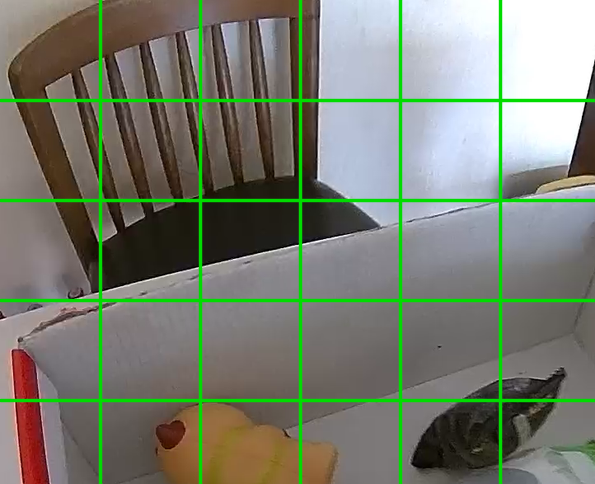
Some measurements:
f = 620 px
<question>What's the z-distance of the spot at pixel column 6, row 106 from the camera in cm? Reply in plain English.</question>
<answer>The camera is 87.7 cm from the spot at pixel column 6, row 106.</answer>
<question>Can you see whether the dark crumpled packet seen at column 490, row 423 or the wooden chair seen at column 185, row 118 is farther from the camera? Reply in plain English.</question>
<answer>The wooden chair, by depth.</answer>
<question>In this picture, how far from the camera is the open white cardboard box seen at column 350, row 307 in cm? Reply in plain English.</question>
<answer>Approximately 25.6 cm.</answer>
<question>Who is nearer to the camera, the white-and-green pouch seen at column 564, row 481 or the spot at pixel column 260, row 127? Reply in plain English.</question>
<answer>The white-and-green pouch seen at column 564, row 481 is closest.</answer>
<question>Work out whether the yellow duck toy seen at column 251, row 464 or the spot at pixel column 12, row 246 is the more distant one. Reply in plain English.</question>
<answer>The farther one is the spot at pixel column 12, row 246.</answer>
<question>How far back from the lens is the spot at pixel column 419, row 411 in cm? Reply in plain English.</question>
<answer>Roughly 29.7 cm from the viewpoint.</answer>
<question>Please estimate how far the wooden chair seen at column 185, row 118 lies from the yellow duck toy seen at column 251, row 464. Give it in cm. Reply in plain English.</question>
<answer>Best guess: 77.7 cm.</answer>
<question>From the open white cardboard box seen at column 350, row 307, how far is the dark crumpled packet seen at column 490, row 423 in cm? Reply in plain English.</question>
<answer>Around 7.5 cm.</answer>
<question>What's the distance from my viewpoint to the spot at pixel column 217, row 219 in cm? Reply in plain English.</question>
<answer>Close to 96.0 cm.</answer>
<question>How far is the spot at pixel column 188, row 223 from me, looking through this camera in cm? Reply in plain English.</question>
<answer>The camera is 95.8 cm from the spot at pixel column 188, row 223.</answer>
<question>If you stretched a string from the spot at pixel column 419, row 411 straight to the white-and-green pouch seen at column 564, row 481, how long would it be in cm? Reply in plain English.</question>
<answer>Around 9.4 cm.</answer>
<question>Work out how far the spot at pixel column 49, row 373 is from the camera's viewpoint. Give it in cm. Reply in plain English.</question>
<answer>About 21.8 cm.</answer>
